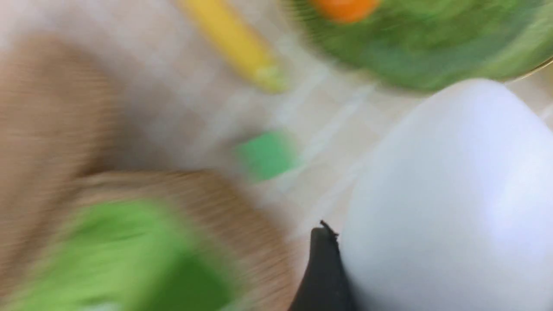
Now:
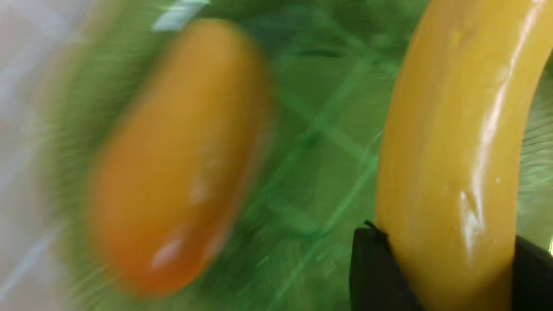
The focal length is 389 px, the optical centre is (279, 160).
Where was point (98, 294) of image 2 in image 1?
[326, 25]
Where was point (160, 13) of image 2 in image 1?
out of view
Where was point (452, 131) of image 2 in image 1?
out of view
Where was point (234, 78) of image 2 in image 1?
out of view
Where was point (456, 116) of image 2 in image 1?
out of view
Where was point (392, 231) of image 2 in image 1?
moved
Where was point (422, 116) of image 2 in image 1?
out of view
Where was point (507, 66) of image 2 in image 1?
out of view
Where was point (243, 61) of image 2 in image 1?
out of view
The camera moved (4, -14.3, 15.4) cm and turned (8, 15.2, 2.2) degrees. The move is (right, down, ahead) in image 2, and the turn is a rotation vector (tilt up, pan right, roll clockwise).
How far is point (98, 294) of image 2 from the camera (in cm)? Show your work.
In image 1: (326, 25)
Lens distortion: small
Without the rotation = (326, 25) rotated by (-8, -15.2, -2.2) degrees = (218, 83)
Parallax in y = 83 − 294 = -211 px
Pixels from centre = 83 − 160 = -77 px
Depth = (focal length × move down − pixels from centre × move ahead) / parallax = (389 × (-14.3) − (-77) × 15.4) / (-211) = (-5562.7 − (-1185.8)) / (-211) = -4376.9 / (-211) = 20.7 cm
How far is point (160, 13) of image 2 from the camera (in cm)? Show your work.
In image 1: out of view, so can't triangulate
Depth ≈ 20.8 cm
